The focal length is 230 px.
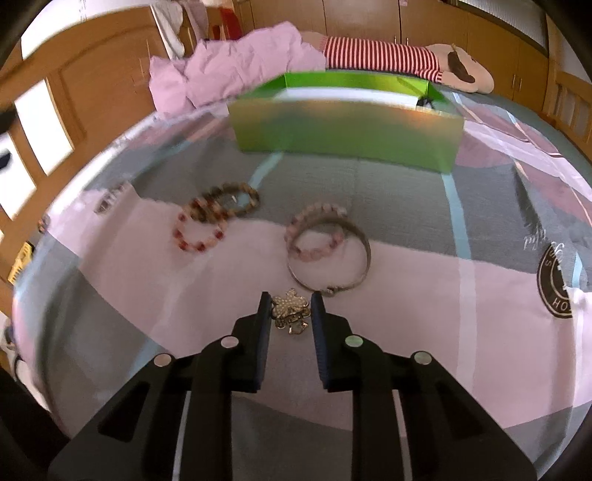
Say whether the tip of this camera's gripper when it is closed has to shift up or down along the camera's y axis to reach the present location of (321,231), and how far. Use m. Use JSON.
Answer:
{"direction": "up", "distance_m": 0.044}

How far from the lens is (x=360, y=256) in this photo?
0.523ft

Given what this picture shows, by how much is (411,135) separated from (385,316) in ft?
0.598

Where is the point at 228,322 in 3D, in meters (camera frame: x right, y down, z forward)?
(-0.042, 0.053, 0.138)

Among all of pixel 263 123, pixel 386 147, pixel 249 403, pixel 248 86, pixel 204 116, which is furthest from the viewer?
pixel 248 86

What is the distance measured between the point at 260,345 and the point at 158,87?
72.4 centimetres

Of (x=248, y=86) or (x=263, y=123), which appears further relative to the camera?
(x=248, y=86)

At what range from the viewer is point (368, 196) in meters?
0.200

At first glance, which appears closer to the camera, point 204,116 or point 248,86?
point 204,116

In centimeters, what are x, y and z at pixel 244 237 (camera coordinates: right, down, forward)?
(-4.0, -0.3, 18.5)

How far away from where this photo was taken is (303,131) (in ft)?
0.777

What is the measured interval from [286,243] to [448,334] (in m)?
0.135

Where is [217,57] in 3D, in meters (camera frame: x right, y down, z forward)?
(-0.224, -0.544, 0.486)

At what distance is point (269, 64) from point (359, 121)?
49.1cm

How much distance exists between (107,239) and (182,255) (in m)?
0.129

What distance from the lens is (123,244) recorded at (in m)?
0.202

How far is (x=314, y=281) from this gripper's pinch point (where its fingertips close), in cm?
2.8

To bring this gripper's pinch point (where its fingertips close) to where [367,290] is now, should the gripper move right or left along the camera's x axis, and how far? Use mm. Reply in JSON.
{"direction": "right", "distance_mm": 48}

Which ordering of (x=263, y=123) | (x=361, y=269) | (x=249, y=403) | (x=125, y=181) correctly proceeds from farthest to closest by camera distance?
1. (x=125, y=181)
2. (x=263, y=123)
3. (x=361, y=269)
4. (x=249, y=403)

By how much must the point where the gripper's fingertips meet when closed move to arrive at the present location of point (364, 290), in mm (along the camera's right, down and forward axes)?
(46, -4, 13)

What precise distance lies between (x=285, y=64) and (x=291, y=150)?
1.509 feet

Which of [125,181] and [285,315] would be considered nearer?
[285,315]

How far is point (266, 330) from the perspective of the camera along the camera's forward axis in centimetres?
9.6

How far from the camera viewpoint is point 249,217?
0.201m

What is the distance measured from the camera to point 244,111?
0.235 meters

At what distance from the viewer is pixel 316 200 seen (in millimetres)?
203

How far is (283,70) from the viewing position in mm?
512
